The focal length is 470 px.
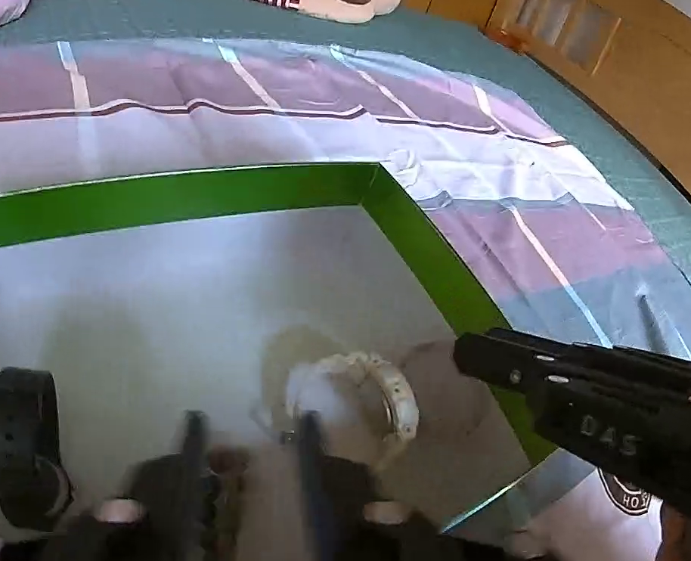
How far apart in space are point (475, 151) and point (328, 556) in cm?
57.3

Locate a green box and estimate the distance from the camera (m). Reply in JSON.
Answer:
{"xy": [144, 197], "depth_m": 0.224}

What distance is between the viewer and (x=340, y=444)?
0.23 metres

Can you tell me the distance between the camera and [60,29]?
0.50 metres

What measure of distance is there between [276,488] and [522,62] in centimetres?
149.1

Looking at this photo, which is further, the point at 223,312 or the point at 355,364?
the point at 223,312

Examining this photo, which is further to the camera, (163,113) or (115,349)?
(163,113)

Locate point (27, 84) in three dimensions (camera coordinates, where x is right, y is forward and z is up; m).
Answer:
(-0.318, 0.371, 0.215)

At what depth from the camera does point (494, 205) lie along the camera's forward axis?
484mm

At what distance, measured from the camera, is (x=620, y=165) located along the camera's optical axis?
89.9cm

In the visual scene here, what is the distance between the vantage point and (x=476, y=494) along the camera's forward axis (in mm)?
234

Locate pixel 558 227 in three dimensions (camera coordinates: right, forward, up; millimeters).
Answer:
(258, 515, 65)

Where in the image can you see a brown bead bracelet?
(223, 507)

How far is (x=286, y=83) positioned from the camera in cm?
52.5

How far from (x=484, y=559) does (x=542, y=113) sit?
1011 mm

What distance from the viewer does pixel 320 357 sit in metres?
0.27

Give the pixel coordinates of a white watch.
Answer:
[363,394]

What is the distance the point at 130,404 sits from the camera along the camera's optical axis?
205 millimetres

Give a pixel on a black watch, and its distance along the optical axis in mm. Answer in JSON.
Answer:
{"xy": [23, 432], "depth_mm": 125}

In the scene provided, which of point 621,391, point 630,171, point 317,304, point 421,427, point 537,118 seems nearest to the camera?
point 621,391

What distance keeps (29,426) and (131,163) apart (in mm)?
261
